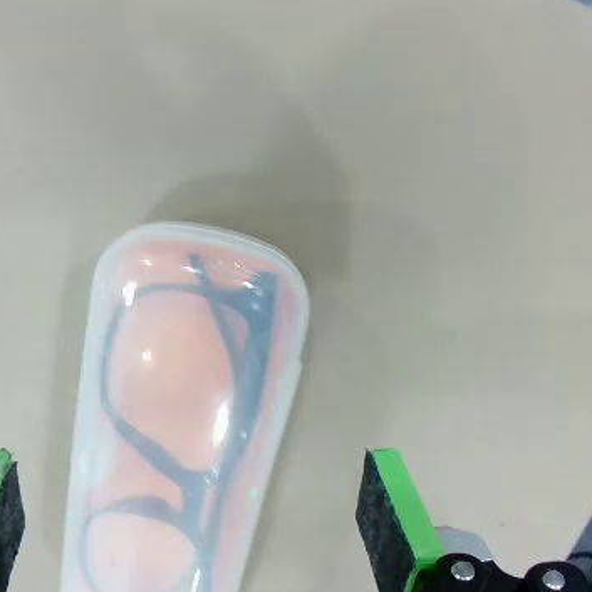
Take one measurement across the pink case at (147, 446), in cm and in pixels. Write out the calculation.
Real size ≈ 7.0 cm
Opposite edges: (74, 434), (271, 468)
Size in pixels = √((271 − 74)² + (468 − 434)²) = 200 px
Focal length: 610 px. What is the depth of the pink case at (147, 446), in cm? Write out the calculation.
Distance from the camera = focal length × real size / size in pixels = 610 × 7.0 / 200 = 21.4 cm
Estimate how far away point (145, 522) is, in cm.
21.5
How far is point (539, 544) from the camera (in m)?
0.212
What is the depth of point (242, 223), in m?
0.182
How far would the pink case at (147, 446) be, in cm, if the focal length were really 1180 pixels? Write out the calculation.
Distance from the camera = focal length × real size / size in pixels = 1180 × 7.0 / 200 = 41.3 cm
